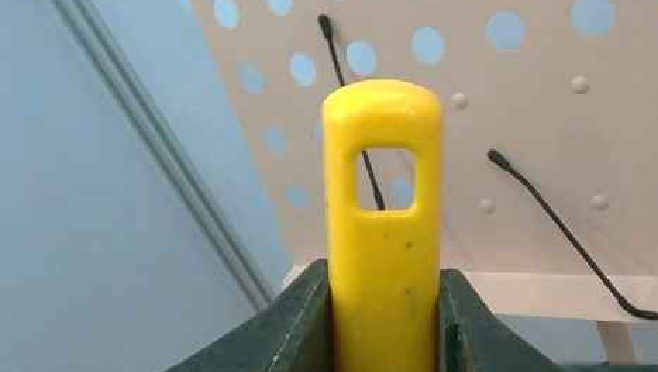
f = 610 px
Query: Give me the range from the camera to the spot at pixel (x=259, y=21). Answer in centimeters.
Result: 37.2 cm
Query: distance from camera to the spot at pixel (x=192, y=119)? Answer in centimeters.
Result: 81.6 cm
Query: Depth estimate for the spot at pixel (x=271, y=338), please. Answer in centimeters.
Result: 9.7 cm
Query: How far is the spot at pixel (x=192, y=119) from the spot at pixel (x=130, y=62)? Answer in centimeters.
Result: 10.6 cm
